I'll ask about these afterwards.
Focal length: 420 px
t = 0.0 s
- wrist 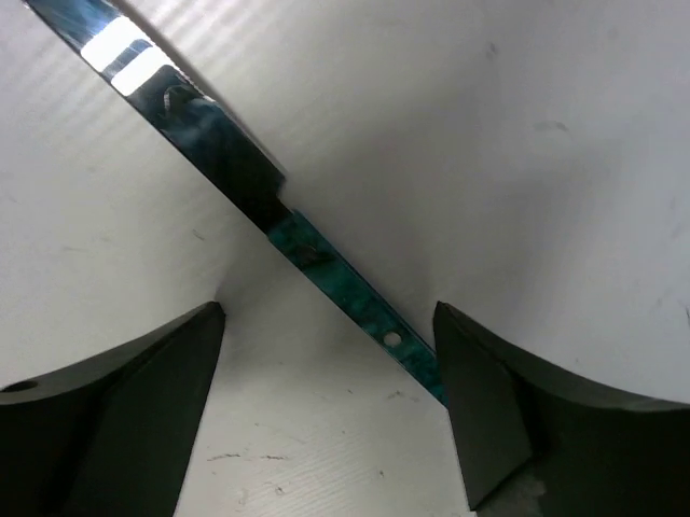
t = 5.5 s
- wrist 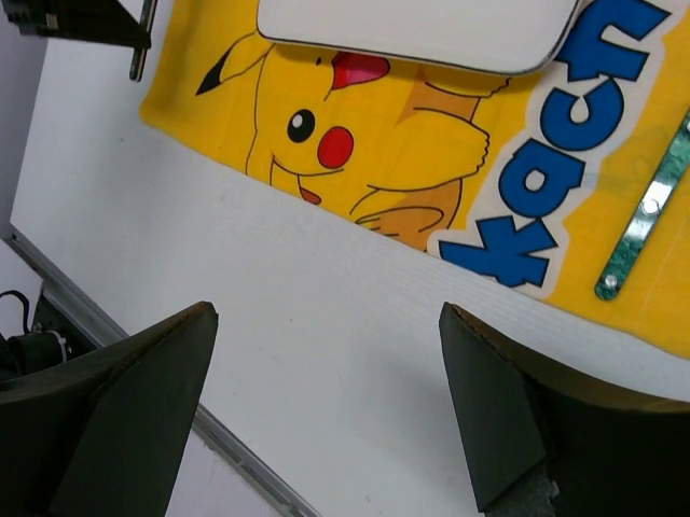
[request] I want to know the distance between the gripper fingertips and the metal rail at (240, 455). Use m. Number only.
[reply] 0.319
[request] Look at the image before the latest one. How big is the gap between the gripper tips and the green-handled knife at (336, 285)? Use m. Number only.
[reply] 0.011
